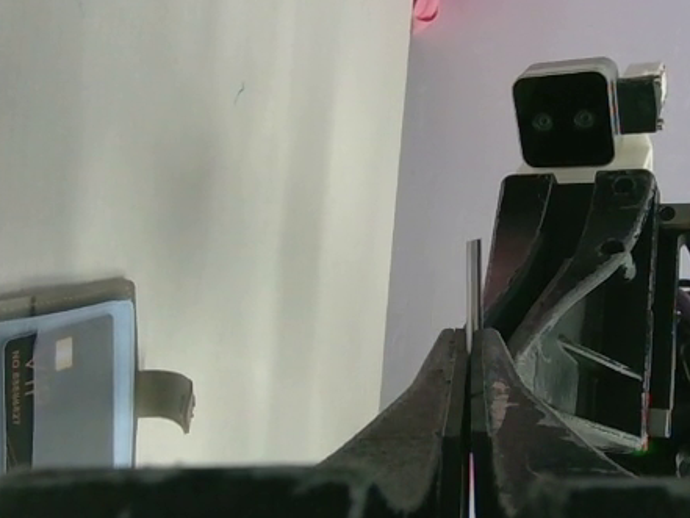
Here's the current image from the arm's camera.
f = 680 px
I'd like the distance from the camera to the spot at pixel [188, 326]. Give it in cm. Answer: Approximately 36.1 cm.
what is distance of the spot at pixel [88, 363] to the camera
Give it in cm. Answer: Approximately 27.6 cm.
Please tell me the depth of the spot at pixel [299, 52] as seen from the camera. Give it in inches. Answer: Approximately 18.4 in.
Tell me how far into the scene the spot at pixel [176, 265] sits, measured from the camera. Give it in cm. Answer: Approximately 34.7 cm.
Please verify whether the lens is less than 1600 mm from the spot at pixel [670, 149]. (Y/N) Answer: Y.
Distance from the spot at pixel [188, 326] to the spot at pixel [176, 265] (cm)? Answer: Approximately 3.4 cm.
